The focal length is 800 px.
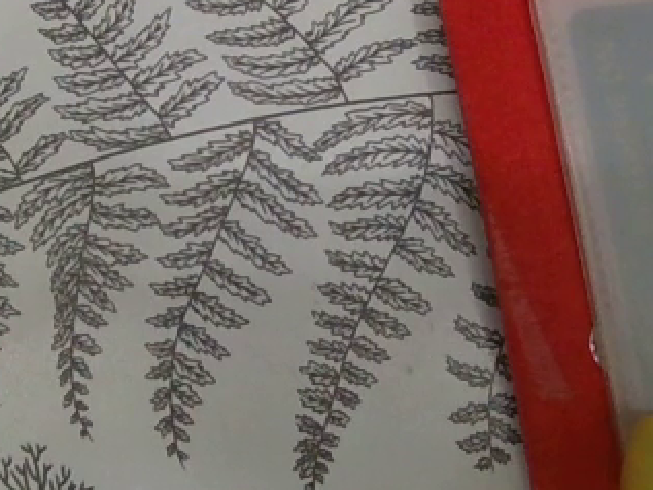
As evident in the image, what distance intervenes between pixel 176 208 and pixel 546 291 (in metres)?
0.05

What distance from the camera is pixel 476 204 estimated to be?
0.365 ft

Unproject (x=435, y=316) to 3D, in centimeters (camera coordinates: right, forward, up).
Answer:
(1.4, 10.9, -0.9)

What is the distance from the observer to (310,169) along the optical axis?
0.11m

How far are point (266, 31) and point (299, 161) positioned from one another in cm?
1.9

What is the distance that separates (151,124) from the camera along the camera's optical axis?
0.11 metres

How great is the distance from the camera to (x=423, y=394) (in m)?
0.11

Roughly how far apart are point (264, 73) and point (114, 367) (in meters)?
0.04

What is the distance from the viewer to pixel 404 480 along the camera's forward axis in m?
0.11

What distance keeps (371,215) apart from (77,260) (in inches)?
1.58

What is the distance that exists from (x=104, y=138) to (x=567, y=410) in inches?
2.72

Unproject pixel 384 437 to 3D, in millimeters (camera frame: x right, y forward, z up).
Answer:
(7, 106, -24)

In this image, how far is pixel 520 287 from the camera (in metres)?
0.11

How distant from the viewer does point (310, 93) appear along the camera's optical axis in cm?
11.1

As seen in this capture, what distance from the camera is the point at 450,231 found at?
11.1cm

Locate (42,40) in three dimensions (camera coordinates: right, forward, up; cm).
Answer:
(-4.0, 10.8, 2.9)

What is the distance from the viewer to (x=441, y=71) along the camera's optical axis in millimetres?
113
